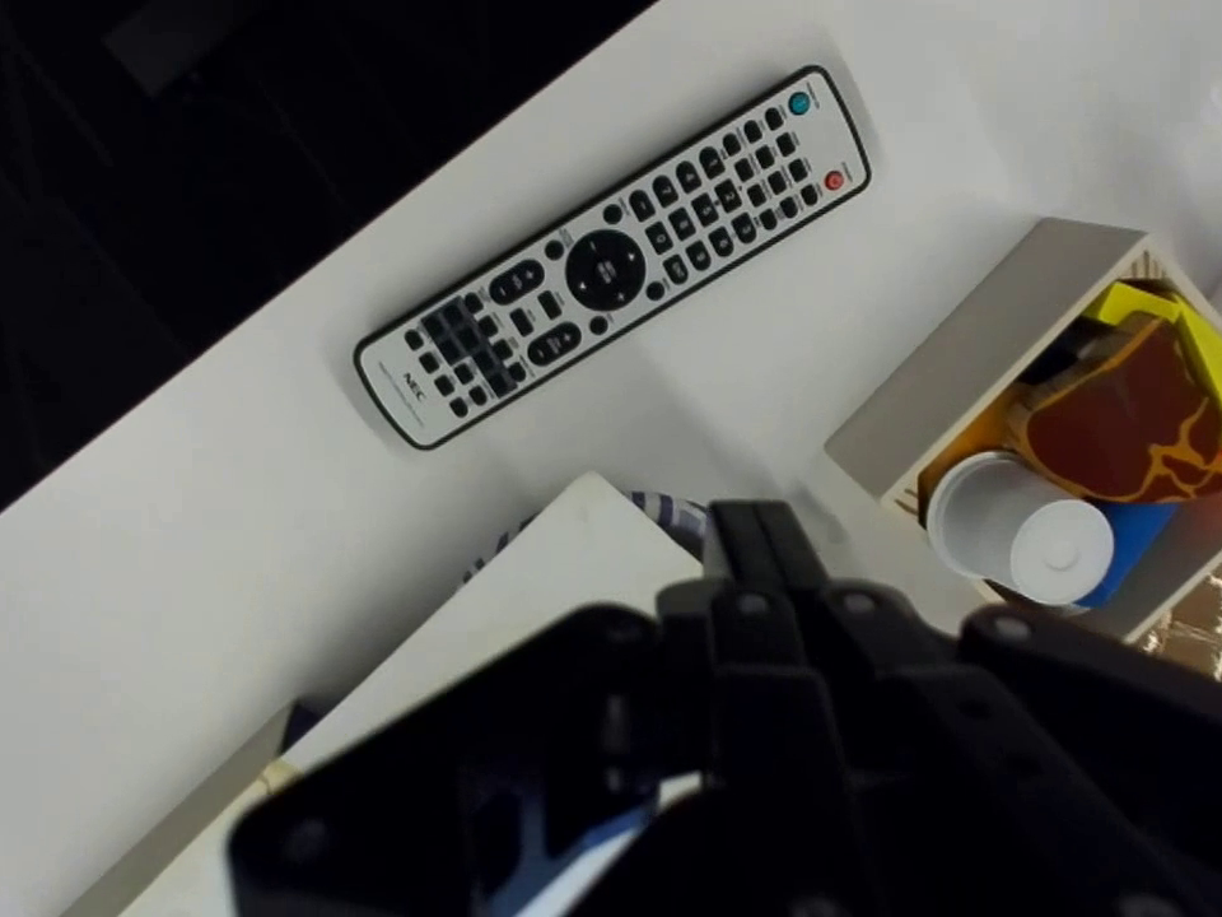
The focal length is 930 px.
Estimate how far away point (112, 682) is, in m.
0.403
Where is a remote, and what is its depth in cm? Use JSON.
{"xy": [684, 203], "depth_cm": 34.6}
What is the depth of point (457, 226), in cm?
35.6
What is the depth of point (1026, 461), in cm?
34.8
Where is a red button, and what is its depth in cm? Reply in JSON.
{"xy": [835, 181], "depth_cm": 34.8}
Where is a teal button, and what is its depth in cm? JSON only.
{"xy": [798, 101], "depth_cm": 33.7}
